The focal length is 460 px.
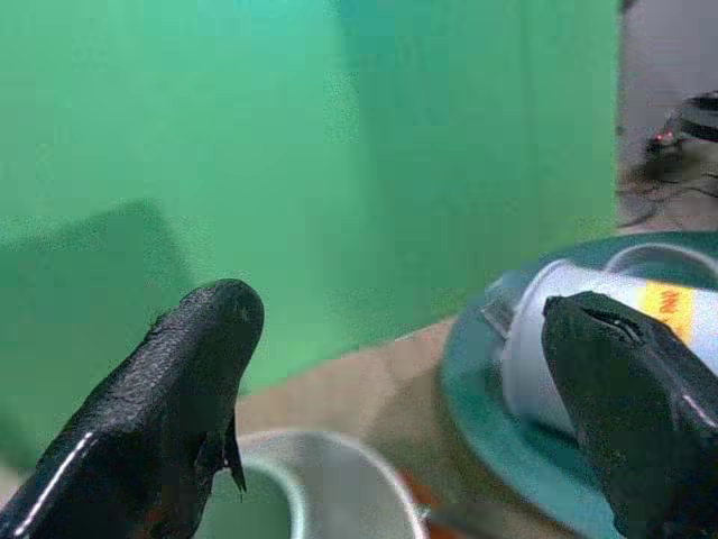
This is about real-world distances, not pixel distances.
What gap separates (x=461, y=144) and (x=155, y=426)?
33.6 cm

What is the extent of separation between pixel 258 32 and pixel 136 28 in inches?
2.91

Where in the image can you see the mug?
(536,357)

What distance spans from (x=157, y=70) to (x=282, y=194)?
11.3 cm

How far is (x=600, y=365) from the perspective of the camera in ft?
0.260

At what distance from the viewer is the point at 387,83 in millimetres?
325

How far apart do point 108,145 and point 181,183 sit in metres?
0.050

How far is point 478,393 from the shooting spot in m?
0.244

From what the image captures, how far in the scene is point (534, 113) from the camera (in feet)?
1.185

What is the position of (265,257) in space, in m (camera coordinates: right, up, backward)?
(-0.077, 0.009, -0.353)

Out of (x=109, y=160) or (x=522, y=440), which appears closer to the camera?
(x=522, y=440)

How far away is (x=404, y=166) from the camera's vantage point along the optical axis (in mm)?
352

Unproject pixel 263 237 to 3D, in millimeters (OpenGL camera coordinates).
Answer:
(-77, 24, -347)

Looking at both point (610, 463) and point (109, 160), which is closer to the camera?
point (610, 463)

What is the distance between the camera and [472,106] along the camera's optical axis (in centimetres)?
34.7

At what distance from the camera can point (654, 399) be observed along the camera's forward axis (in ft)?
0.218

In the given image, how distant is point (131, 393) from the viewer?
61 millimetres

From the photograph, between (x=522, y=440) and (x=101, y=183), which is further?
(x=101, y=183)
